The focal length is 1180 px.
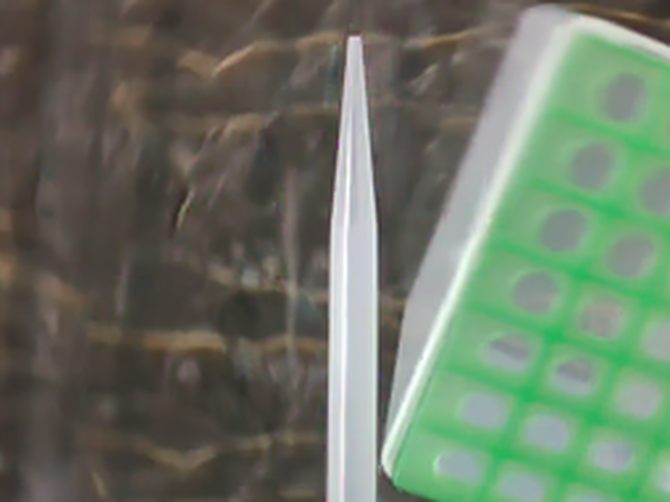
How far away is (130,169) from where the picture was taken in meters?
0.423

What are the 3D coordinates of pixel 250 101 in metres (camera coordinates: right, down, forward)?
(-0.029, -0.051, 0.413)

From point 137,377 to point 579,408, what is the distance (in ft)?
0.666

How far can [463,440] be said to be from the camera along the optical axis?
29.4 centimetres

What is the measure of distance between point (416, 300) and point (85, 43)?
14.5 cm

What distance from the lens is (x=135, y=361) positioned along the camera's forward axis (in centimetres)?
44.2

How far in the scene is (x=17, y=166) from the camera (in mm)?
425

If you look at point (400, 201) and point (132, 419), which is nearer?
point (400, 201)

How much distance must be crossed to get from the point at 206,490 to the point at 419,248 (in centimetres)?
12.6

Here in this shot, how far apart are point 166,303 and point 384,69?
4.57 inches

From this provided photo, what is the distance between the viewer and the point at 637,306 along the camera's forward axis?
0.928 ft

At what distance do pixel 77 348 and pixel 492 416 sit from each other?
201 mm

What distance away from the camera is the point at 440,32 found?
0.403m

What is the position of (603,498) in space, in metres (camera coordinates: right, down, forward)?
(0.068, 0.062, 0.296)

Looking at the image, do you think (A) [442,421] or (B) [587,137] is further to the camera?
(A) [442,421]

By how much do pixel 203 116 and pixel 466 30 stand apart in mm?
95

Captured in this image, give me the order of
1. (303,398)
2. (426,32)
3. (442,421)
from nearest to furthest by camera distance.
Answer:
(442,421), (426,32), (303,398)

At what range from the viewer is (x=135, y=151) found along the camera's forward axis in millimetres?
421

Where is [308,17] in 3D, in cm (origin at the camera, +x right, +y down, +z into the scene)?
(-0.9, -7.8, 40.4)

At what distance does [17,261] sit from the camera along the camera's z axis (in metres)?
0.435

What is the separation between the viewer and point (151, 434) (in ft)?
1.472

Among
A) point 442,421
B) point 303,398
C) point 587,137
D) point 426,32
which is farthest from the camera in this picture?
point 303,398

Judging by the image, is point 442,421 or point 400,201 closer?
point 442,421
